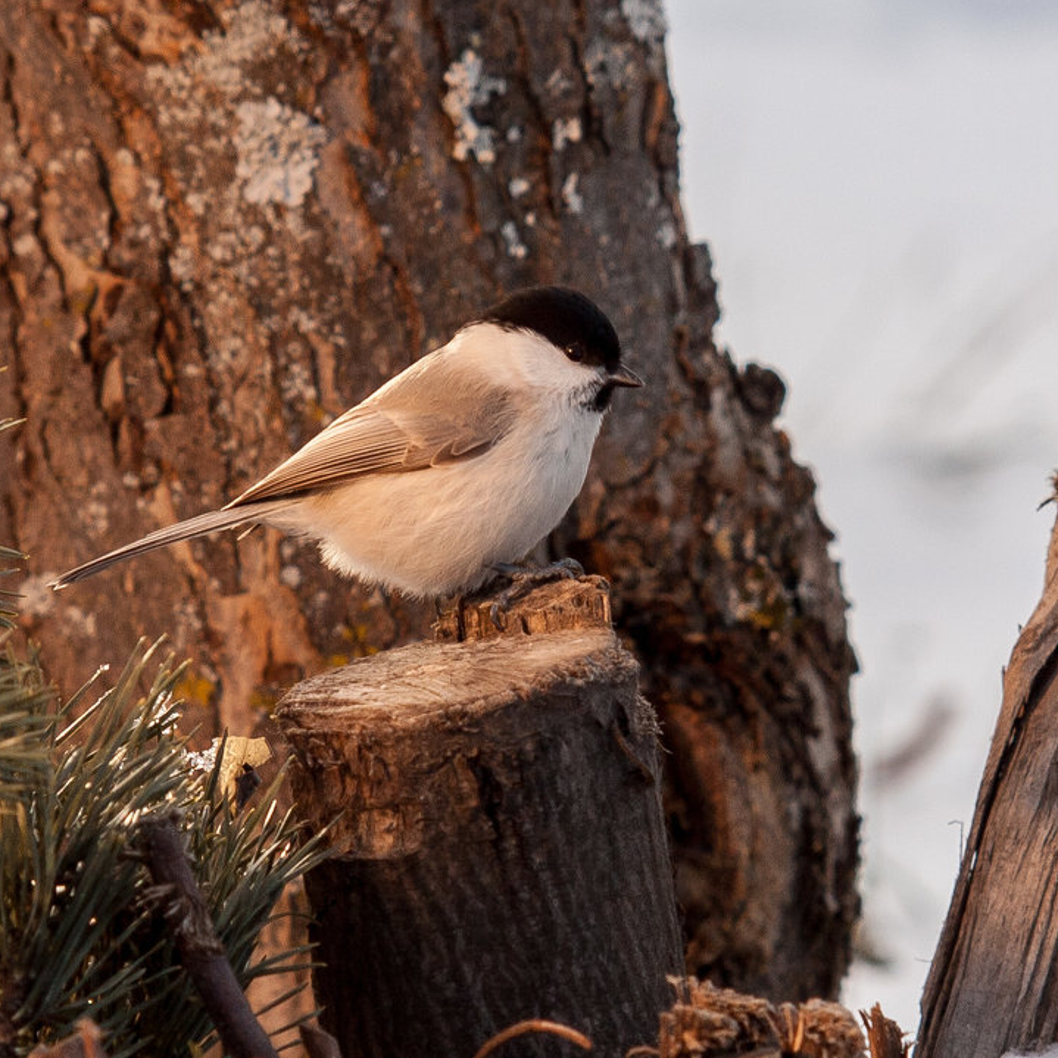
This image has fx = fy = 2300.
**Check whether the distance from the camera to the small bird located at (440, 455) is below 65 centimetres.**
Yes

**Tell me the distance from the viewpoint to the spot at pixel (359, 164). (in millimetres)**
456 millimetres

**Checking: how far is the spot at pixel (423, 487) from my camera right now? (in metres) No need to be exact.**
0.44 metres

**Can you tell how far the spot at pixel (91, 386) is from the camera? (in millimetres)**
465 millimetres

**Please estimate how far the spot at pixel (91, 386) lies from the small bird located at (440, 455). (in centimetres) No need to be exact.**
7 centimetres

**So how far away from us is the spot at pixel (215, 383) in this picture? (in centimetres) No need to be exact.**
46 centimetres

